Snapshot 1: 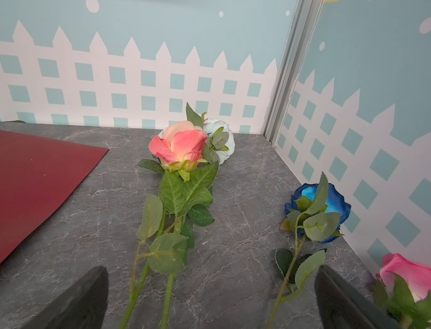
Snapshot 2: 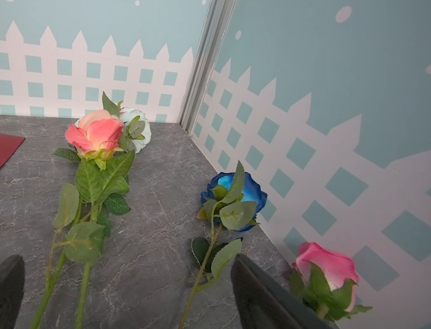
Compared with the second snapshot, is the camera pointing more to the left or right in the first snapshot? Left
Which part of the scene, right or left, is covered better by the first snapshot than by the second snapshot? Left
